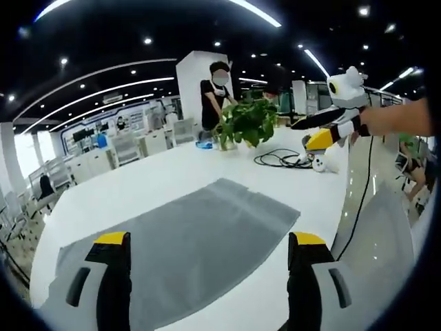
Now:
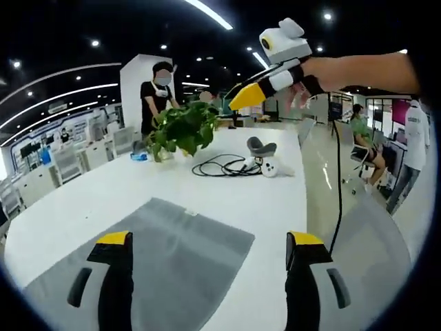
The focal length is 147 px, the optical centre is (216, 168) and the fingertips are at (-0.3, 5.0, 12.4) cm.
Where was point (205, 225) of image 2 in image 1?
[263, 201]
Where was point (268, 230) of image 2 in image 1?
[312, 210]
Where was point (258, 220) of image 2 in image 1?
[305, 201]
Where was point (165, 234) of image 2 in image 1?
[230, 204]
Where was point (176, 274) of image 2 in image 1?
[237, 234]
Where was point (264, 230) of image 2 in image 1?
[309, 209]
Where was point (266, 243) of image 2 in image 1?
[309, 219]
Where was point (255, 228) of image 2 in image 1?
[301, 207]
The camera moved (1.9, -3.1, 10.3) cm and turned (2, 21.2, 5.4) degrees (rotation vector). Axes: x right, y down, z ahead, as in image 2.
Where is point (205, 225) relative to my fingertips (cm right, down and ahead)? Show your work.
Match in image 1: (263, 201)
Lens distortion: too large to triangulate
Depth by eye ≈ 33.7 cm
Right of the camera ≈ -2.5 cm
Down from the camera ≈ 13.9 cm
From the fingertips = (right, down, depth) - fingertips = (-2.5, 13.9, 33.7) - (-0.3, 5.0, 12.4) = (-2.2, 8.9, 21.3) cm
Between the fingers? no
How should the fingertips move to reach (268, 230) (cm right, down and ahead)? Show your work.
Match in image 1: (312, 210)
Lens distortion: large, but it mostly cancels out here
Without the rotation = (312, 210) rotated by (-2, -21.2, -5.4) degrees = (251, 203)
Parallax in y = 203 - 230 = -27 px
Pixels from centre = 203 - 168 = 35 px
Depth = (focal length × move down - pixels from centre × move ahead) / parallax = (147 × (-3.1) - 35 × 10.3) / (-27) = (-455.7 - 360.5) / (-27) = -816.2 / (-27) = 30.2 cm
Right of the camera ≈ 12.1 cm
Down from the camera ≈ 14.3 cm
From the fingertips = (right, down, depth) - fingertips = (12.1, 14.3, 30.2) - (-0.3, 5.0, 12.4) = (12.4, 9.3, 17.8) cm
Between the fingers? no
